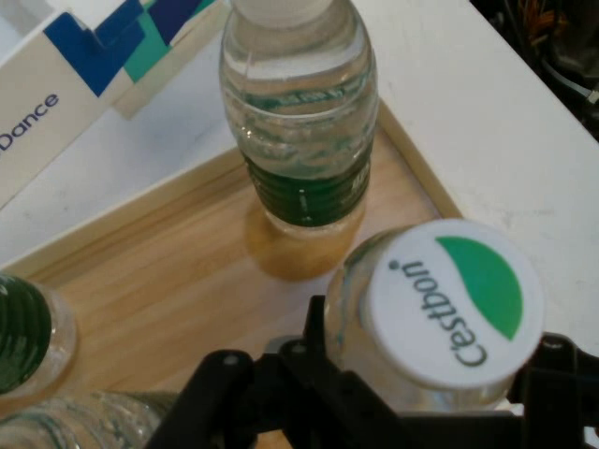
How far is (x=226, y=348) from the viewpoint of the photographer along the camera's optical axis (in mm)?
304

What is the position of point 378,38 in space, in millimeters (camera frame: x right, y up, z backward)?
(49, 116, -356)

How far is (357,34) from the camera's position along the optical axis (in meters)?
0.187

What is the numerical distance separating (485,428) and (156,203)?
25.3 cm

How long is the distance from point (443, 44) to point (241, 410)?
11.31 inches

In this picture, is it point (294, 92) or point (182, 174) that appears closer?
point (294, 92)

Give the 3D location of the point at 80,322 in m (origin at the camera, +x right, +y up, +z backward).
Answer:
(-0.123, -0.055, -0.318)

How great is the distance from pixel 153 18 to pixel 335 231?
165 millimetres

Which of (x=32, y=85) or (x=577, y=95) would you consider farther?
(x=577, y=95)

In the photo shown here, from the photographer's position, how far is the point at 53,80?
31.7 centimetres

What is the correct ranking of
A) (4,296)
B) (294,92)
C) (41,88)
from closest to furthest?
(294,92)
(4,296)
(41,88)

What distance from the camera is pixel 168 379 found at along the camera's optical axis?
0.993ft

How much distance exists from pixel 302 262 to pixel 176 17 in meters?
0.170

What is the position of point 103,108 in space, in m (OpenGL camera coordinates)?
(-0.123, 0.073, -0.357)

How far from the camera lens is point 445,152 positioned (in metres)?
0.326

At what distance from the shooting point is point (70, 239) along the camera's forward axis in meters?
0.321

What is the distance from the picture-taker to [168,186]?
12.61 inches

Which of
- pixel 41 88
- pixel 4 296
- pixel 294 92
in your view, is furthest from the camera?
pixel 41 88

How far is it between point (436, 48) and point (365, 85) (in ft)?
0.569

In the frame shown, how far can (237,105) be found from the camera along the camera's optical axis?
20.0cm

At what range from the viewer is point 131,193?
1.124ft

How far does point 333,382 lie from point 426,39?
11.30 inches
